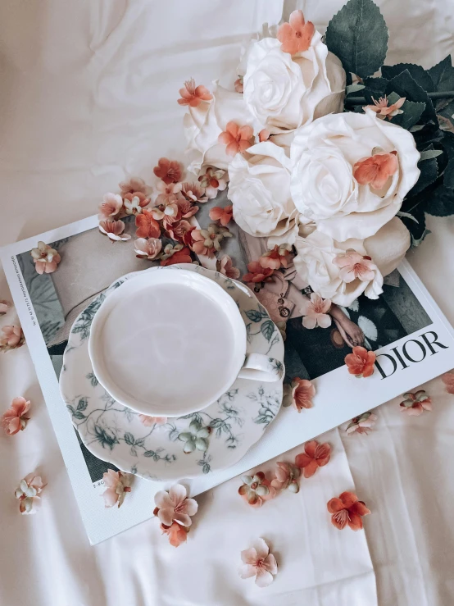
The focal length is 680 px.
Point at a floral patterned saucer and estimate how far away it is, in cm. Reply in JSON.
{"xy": [181, 433], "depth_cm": 45.2}
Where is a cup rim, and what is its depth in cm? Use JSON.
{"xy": [144, 284], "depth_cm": 45.6}
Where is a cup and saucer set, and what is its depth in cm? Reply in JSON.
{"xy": [173, 372], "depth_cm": 43.6}
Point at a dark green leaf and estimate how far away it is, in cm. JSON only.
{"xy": [413, 73], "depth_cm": 49.1}
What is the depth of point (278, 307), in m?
0.519
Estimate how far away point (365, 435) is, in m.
0.493
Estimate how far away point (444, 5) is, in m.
0.586
